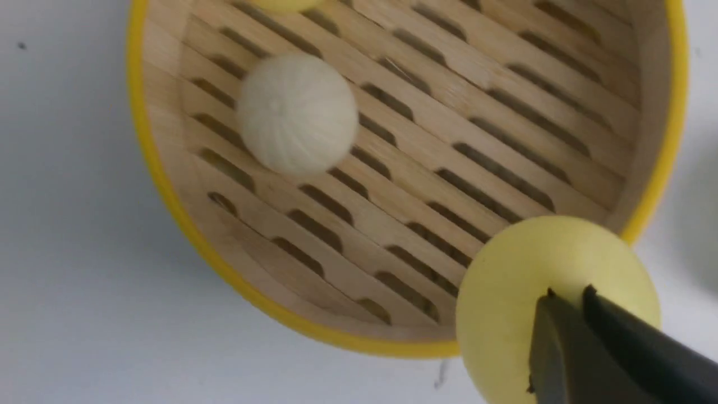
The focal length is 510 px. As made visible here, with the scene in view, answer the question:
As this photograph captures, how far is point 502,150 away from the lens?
9.00 inches

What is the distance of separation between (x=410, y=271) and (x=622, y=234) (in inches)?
3.60

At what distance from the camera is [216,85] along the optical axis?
0.26m

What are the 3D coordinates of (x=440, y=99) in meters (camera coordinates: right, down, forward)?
(0.032, -0.052, 0.235)

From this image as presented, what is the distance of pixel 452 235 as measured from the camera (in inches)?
9.23

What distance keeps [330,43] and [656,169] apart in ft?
0.49

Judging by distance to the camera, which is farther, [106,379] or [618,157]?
[106,379]

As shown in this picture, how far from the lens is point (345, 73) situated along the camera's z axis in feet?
0.79

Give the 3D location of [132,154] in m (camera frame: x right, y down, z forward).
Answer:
(-0.142, -0.034, 0.307)

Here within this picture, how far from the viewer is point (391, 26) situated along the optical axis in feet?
0.78

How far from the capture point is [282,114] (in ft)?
0.71

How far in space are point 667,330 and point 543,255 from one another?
16.6 centimetres

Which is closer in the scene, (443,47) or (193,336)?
(443,47)

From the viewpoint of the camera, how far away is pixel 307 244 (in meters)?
0.25

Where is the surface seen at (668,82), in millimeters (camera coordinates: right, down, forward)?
(106, -45, 181)

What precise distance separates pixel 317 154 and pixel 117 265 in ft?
0.55

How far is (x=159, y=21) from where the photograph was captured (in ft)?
0.78

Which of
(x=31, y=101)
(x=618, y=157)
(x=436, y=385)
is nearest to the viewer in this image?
(x=618, y=157)

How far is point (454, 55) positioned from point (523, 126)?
4.5 cm

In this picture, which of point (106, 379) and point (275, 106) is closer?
point (275, 106)

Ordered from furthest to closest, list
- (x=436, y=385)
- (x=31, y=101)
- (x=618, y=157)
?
(x=31, y=101), (x=436, y=385), (x=618, y=157)

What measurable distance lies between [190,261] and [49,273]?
101 mm

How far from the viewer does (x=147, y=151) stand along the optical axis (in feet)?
0.77
